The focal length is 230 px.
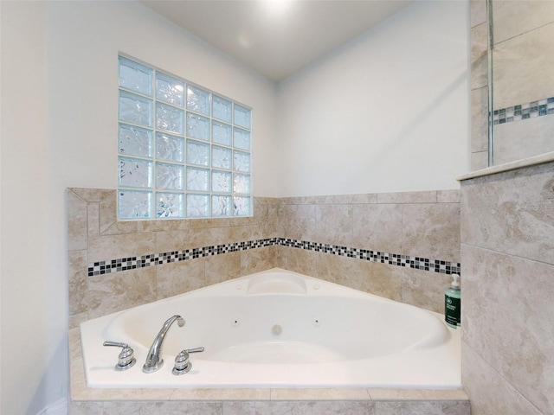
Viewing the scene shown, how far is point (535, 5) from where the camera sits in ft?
3.42

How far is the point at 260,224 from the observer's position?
7.06 feet

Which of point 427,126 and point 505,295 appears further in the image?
point 427,126

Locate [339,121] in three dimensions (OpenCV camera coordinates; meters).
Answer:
(0.51, -0.71, 1.84)

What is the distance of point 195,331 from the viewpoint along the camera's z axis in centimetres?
149

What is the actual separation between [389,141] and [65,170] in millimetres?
1964

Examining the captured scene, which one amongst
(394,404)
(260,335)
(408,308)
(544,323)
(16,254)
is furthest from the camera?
(260,335)

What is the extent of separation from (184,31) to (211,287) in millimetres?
1914

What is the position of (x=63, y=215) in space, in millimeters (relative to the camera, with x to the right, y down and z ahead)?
(-1130, 44, 1191)

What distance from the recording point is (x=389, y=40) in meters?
1.56

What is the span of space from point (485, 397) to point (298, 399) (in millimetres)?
553

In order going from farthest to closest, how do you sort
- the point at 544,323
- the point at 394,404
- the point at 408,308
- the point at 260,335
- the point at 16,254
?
the point at 260,335 > the point at 408,308 > the point at 16,254 > the point at 394,404 > the point at 544,323

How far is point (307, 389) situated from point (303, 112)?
79.3 inches

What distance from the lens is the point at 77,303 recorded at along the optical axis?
1.22 metres

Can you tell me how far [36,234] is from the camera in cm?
110

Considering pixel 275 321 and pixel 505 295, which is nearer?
pixel 505 295

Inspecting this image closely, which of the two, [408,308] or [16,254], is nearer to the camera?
[16,254]

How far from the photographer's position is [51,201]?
1157 millimetres

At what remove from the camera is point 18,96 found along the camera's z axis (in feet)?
3.34

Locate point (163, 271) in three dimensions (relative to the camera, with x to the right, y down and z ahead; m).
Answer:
(-0.78, 0.44, 1.53)

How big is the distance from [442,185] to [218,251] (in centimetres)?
163

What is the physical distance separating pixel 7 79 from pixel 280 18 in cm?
150

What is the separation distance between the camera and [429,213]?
1389 mm
